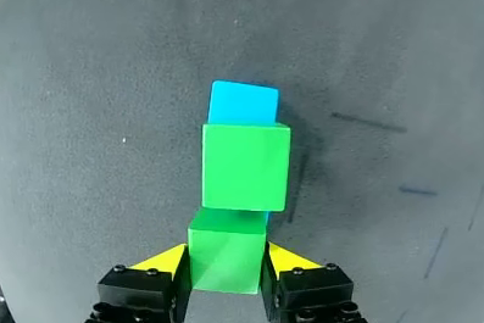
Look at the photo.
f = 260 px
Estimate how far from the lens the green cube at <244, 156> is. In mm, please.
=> Looks like 86 millimetres.
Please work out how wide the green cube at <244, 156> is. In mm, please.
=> Approximately 29 millimetres.
